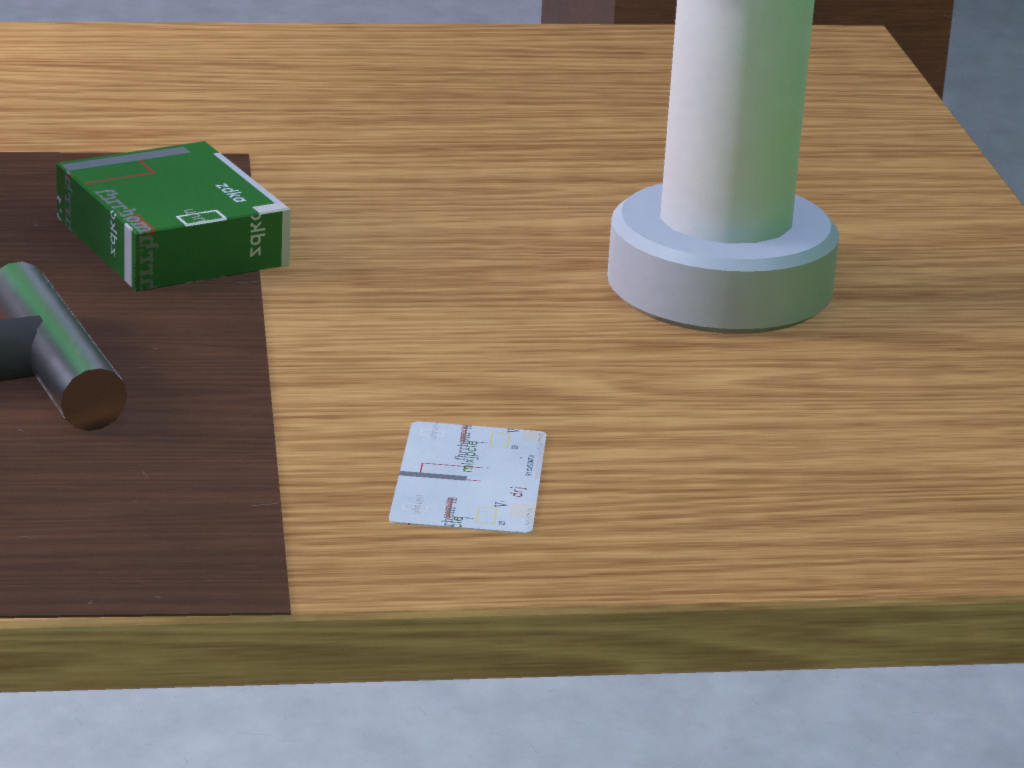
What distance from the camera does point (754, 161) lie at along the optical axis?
1.265m

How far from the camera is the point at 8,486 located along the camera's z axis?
1116 mm

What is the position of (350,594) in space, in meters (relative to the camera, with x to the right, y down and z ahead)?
(-0.058, 0.075, 1.057)

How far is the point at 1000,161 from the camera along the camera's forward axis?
140.47 inches

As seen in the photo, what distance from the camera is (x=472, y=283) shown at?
1.314 metres

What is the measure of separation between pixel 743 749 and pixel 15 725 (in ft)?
1.879

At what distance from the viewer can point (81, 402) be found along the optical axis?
1155 millimetres

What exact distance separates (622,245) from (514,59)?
323 millimetres

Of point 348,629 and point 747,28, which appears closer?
point 348,629

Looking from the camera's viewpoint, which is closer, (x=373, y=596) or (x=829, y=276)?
(x=373, y=596)

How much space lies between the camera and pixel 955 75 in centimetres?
384.5

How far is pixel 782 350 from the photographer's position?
1.266 m

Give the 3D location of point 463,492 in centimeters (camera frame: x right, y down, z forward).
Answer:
(-1.8, 4.1, 113.1)

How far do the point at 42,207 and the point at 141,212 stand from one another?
91 mm

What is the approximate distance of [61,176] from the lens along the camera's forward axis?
1.339 meters

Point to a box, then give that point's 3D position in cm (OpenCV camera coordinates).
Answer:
[172, 215], at (-14.8, -7.3, 129.1)

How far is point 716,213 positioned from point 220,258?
21.7cm

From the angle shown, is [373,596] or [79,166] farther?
[79,166]
